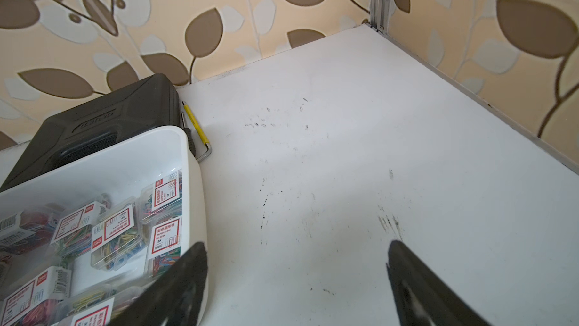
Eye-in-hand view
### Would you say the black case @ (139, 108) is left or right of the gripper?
For the black case @ (139, 108), it's left.

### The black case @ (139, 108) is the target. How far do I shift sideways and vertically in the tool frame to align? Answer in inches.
Move 10.7in to the left and 1.6in down.

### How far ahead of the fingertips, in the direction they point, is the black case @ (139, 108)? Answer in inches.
Close to 11.2in.

